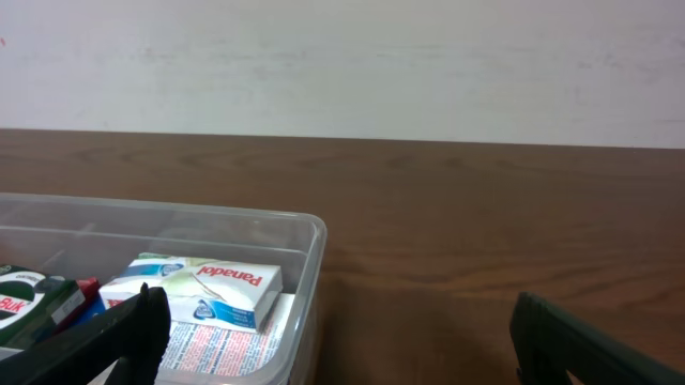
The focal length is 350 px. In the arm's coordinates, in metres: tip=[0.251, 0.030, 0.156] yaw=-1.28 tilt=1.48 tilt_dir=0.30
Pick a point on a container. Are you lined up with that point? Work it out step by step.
Container: pixel (70, 236)
Where the gripper would land if lowered vertically: below the image
Gap right in the image ≈ -0.237 m
Gap up in the image ≈ 0.167 m
Image right, in the arm's axes = (cos(yaw), sin(yaw)) = (cos(-1.28), sin(-1.28)) = (0.287, -0.958)
Image up, in the arm's axes = (-sin(yaw), cos(yaw)) = (0.958, 0.287)
Move = gap right × image right + gap up × image up = -0.237 × (0.287, -0.958) + 0.167 × (0.958, 0.287) = (0.092, 0.275) m
Target = tip + move = (0.251, 0.030) + (0.092, 0.275) = (0.343, 0.305) m
Distance to move = √(0.092² + 0.275²) = 0.290 m
Lined up (within 0.02 m)? 0.290 ≥ 0.02, so no
